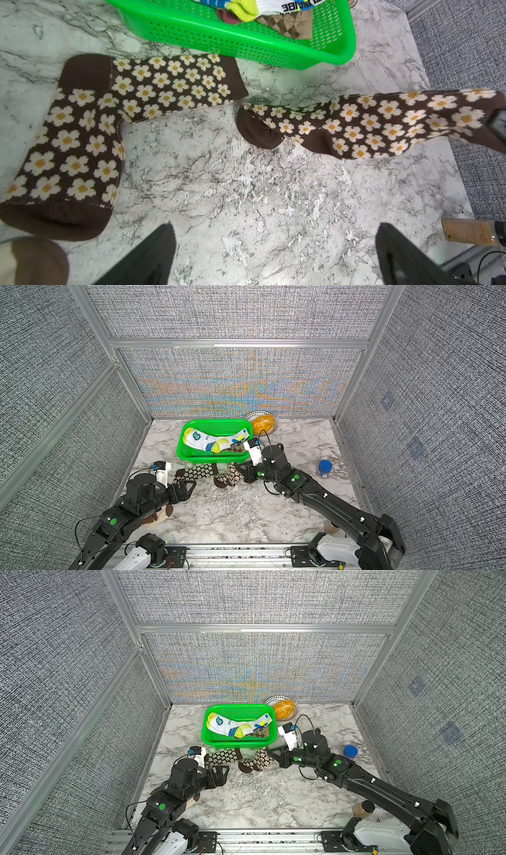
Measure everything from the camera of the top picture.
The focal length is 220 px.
What's the distance between the gripper's fingertips and the tan diamond-check sock near (289,24)?
Options: 24.0 in | 15.1 in
Answer:
15.1 in
